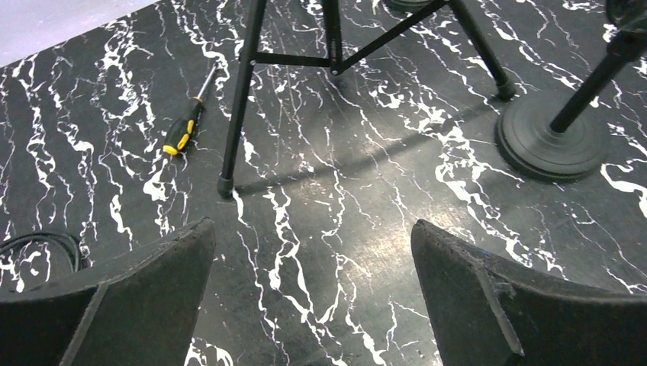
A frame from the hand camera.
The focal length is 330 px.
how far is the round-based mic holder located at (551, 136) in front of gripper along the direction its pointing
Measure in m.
0.180 metres.

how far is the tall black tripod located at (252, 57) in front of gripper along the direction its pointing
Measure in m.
0.193 metres.

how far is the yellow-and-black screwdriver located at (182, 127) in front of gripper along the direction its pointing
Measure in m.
0.239 metres.

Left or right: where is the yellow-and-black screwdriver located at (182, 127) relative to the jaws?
Left.

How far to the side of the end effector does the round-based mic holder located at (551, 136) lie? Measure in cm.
Right: 25.0 centimetres.

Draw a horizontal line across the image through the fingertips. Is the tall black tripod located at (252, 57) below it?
No.

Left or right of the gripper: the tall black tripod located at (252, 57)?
Left.

